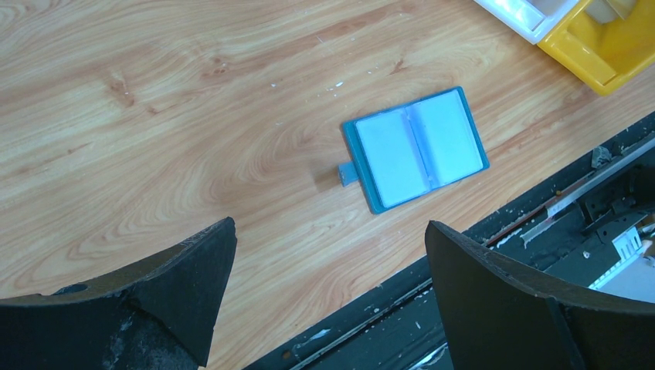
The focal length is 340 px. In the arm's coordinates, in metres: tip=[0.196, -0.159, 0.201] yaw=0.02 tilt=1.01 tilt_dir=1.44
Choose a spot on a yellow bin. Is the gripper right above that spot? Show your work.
Yellow bin: pixel (585, 50)
Spot straight below the gripper: (285, 223)
Offset right in the picture ≈ 0.343 m
Offset up in the picture ≈ 0.208 m
Picture right, in the arm's axes = (cos(yaw), sin(yaw)) = (cos(0.02), sin(0.02)) = (1.000, 0.020)
Picture up, in the arm's axes = (-sin(yaw), cos(yaw)) = (-0.020, 1.000)
Move = offset right × picture right + offset up × picture up = 0.343 × (1.000, 0.020) + 0.208 × (-0.020, 1.000) = (0.339, 0.215) m
Target = tip + move = (0.196, -0.159) + (0.339, 0.215) = (0.535, 0.056) m
Length of the move = √(0.339² + 0.215²) = 0.401 m
Lined up (within 0.02 m)? 0.401 ≥ 0.02, so no
